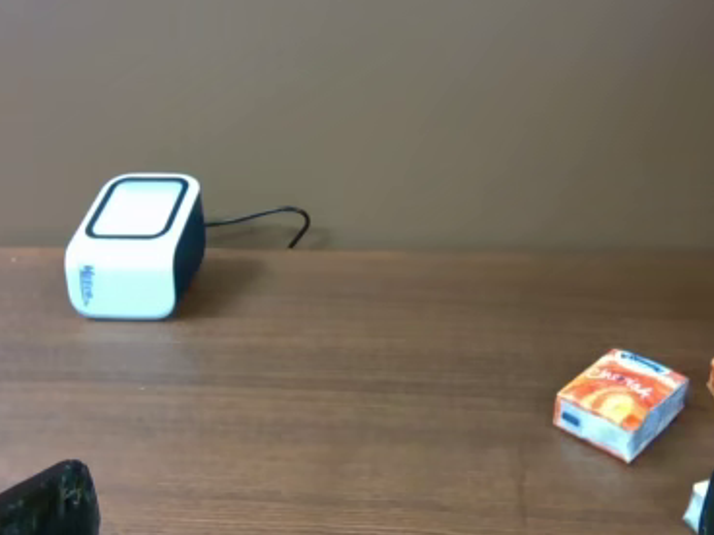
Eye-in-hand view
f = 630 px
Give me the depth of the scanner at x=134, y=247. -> 496mm
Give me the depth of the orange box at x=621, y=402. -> 367mm
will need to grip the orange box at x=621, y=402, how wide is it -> 63mm
